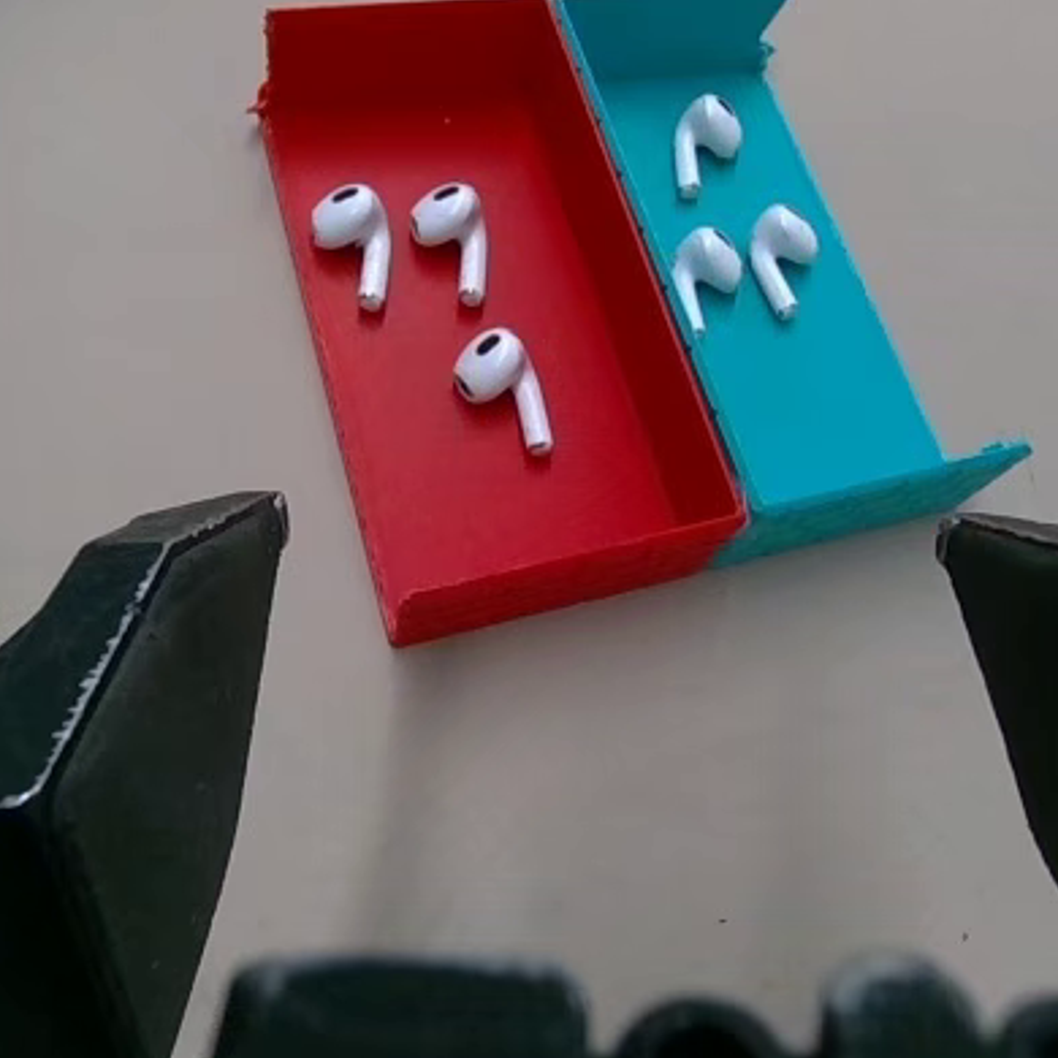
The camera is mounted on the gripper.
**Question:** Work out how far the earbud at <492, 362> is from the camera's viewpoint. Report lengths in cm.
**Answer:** 24.2 centimeters or so.

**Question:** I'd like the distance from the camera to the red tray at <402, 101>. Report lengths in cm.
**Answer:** The camera is 28.0 centimeters from the red tray at <402, 101>.

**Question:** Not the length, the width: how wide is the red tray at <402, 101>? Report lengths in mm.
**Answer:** Around 79 millimeters, I'd say.

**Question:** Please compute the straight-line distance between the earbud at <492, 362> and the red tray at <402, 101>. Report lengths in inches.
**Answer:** Approximately 3.4 inches.

